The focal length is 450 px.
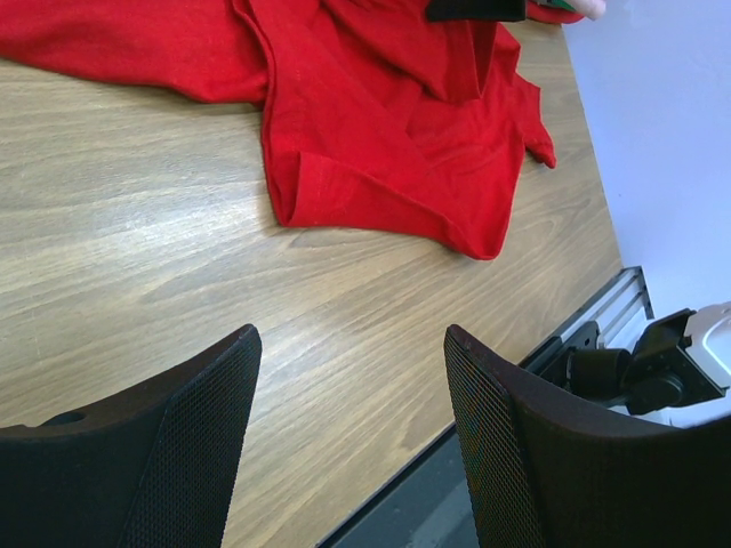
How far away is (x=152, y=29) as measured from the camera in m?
0.228

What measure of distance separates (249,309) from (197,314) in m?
0.032

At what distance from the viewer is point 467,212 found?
428mm

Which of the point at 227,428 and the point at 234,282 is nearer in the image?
the point at 227,428

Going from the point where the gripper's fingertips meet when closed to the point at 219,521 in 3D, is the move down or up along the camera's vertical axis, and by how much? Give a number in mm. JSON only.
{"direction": "down", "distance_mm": 42}

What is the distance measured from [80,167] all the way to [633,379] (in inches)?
19.08

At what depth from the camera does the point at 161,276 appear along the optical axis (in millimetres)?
239

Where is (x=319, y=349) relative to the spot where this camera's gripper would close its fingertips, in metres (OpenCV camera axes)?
(-0.027, 0.029, 0.151)

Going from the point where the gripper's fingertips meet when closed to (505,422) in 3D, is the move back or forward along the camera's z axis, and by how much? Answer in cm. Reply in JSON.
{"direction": "back", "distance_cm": 6.4}

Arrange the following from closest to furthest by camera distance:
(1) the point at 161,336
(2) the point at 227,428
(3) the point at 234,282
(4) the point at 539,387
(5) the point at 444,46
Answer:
(4) the point at 539,387 → (2) the point at 227,428 → (1) the point at 161,336 → (3) the point at 234,282 → (5) the point at 444,46

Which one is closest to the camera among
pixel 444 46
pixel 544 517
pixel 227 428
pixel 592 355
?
pixel 544 517

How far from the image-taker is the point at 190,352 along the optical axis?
0.244m

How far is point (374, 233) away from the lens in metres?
0.348

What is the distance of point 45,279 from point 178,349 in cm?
7.0

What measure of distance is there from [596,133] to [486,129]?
320 millimetres

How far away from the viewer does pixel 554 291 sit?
21.13 inches

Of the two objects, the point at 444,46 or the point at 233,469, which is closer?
the point at 233,469

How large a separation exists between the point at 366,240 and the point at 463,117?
0.627 ft

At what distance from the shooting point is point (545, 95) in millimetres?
590

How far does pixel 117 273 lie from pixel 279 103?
0.139 metres

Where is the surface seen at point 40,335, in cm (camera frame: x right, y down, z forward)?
(-14.9, 2.5, 20.0)

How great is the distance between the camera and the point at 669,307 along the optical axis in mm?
714

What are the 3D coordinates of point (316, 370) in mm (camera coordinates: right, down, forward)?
(-34, 61, 298)

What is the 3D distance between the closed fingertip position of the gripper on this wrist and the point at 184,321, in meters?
0.134

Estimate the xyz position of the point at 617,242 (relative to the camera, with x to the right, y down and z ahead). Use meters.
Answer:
(0.393, -0.058, 0.701)

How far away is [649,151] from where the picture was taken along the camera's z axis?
2.139 feet

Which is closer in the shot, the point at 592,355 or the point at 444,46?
the point at 444,46
